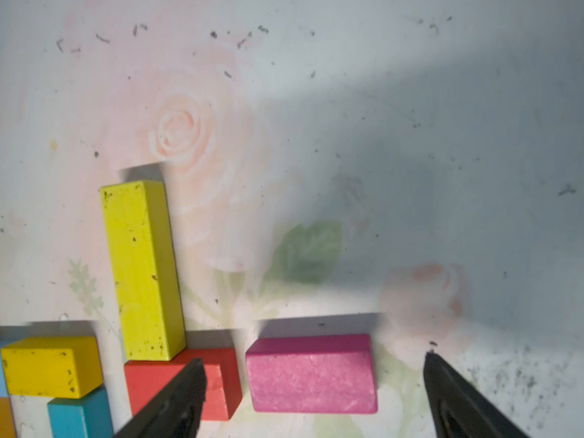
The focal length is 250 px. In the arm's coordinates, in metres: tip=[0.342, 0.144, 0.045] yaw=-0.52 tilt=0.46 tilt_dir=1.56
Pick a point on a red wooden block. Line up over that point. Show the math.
Red wooden block: pixel (147, 375)
Where the gripper would land: (322, 323)
Error right in the image ~ -0.093 m
Error up in the image ~ -0.030 m
Image right, in the arm's axes = (cos(yaw), sin(yaw)) = (cos(-0.52), sin(-0.52)) = (0.868, -0.497)
Image up, in the arm's axes = (-sin(yaw), cos(yaw)) = (0.497, 0.868)
Move = error right * image right + error up * image up = -0.093 * (0.868, -0.497) + (-0.030) * (0.497, 0.868) = (-0.096, 0.020) m
New position = tip + move = (0.342, 0.144) + (-0.096, 0.020) = (0.246, 0.164) m
Length of the move = sqrt((-0.096)**2 + 0.020**2) = 0.098 m
Lined up already (within 0.02 m)? 0.098 >= 0.02, so no
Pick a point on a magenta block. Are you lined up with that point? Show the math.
Magenta block: pixel (308, 375)
Where the gripper would land: (322, 323)
Error right in the image ~ -0.003 m
Error up in the image ~ -0.017 m
Image right, in the arm's axes = (cos(yaw), sin(yaw)) = (cos(-0.52), sin(-0.52)) = (0.868, -0.497)
Image up, in the arm's axes = (-sin(yaw), cos(yaw)) = (0.497, 0.868)
Move = error right * image right + error up * image up = -0.003 * (0.868, -0.497) + (-0.017) * (0.497, 0.868) = (-0.011, -0.013) m
New position = tip + move = (0.342, 0.144) + (-0.011, -0.013) = (0.331, 0.131) m
Length of the move = sqrt((-0.011)**2 + (-0.013)**2) = 0.017 m
Lined up (within 0.02 m)? 0.017 < 0.02, so yes
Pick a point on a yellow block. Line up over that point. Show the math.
Yellow block: pixel (135, 209)
Where the gripper would land: (322, 323)
Error right in the image ~ -0.096 m
Error up in the image ~ 0.053 m
Image right, in the arm's axes = (cos(yaw), sin(yaw)) = (cos(-0.52), sin(-0.52)) = (0.868, -0.497)
Image up, in the arm's axes = (-sin(yaw), cos(yaw)) = (0.497, 0.868)
Move = error right * image right + error up * image up = -0.096 * (0.868, -0.497) + 0.053 * (0.497, 0.868) = (-0.057, 0.094) m
New position = tip + move = (0.342, 0.144) + (-0.057, 0.094) = (0.285, 0.238) m
Length of the move = sqrt((-0.057)**2 + 0.094**2) = 0.110 m
Lined up already (within 0.02 m)? 0.110 >= 0.02, so no
